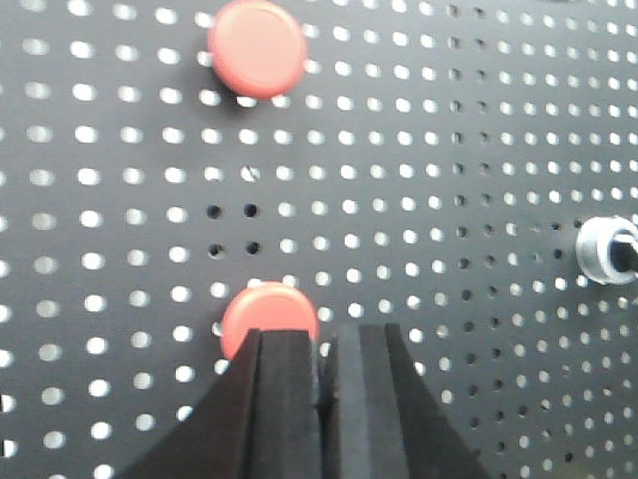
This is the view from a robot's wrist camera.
The distance between the lens and point (204,238) is 24.4 centimeters.
A straight line from point (560,407) to point (237,62) would be 25.4 centimeters long.
Of point (202,432) and point (503,53), the one with the larger depth is point (503,53).
The distance between the lens and point (560,407) is 33.2 centimeters.
The 3D distance between point (253,380) and point (482,29) comes to 26.3 centimeters.
Comparing point (482,29) with point (237,62), the object at greater depth is point (482,29).
A string stretched from point (202,432) to point (503,53) would measure 28.4 centimeters.
